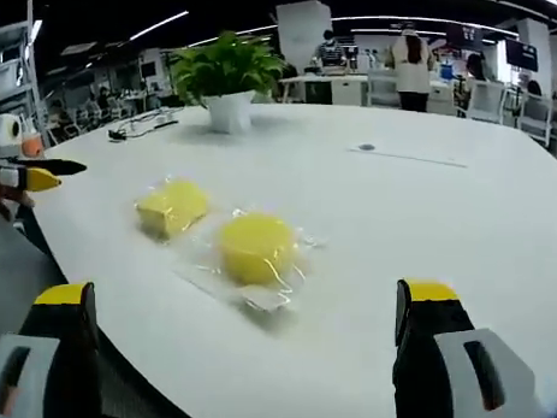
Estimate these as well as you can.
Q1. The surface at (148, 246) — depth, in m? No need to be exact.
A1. That's 0.31 m.

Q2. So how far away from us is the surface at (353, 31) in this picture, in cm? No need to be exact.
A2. It's 487 cm away.

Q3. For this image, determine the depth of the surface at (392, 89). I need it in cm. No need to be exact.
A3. The camera is 268 cm from the surface at (392, 89).

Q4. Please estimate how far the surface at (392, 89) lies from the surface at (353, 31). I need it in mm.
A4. About 3562 mm, straight-line.

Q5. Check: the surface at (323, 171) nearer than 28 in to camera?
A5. yes

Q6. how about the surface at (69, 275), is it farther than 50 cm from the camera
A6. no

